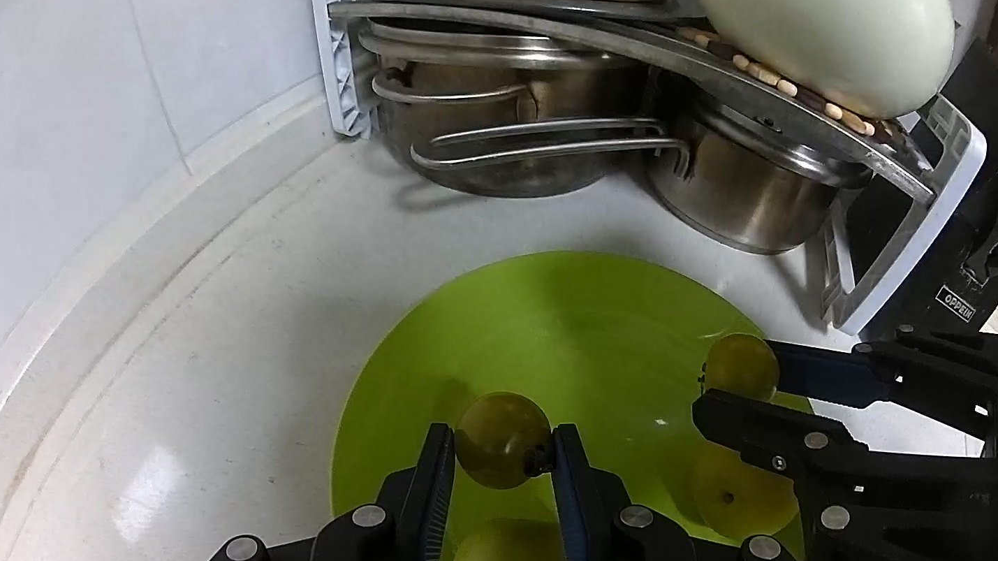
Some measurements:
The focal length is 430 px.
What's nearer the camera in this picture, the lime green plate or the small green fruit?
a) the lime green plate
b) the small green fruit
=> b
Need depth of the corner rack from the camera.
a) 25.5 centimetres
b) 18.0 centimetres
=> b
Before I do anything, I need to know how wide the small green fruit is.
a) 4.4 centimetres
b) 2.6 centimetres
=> b
